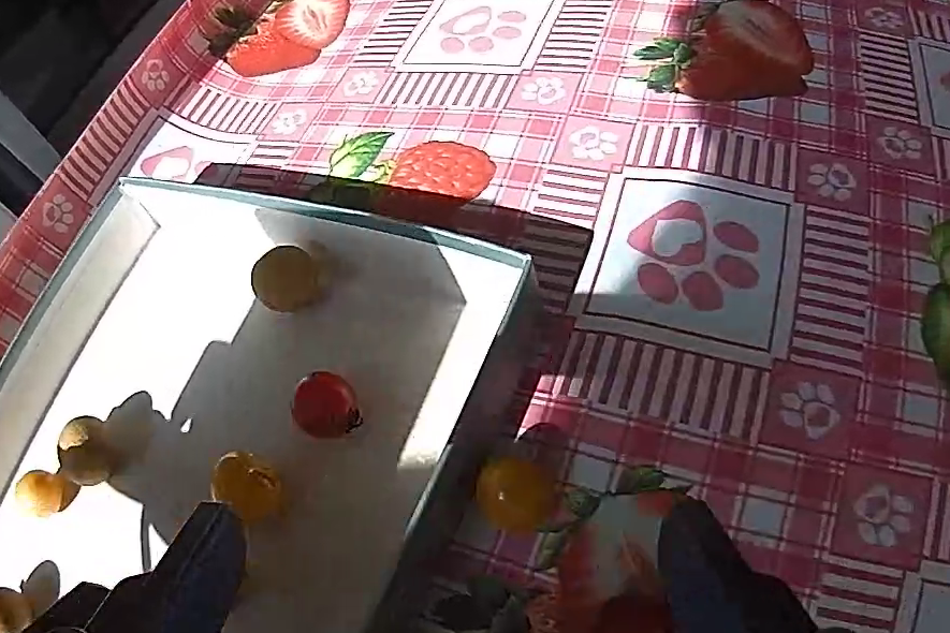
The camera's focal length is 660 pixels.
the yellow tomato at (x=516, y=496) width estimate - 2.2 centimeters.
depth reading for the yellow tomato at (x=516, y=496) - 17.5 centimeters.
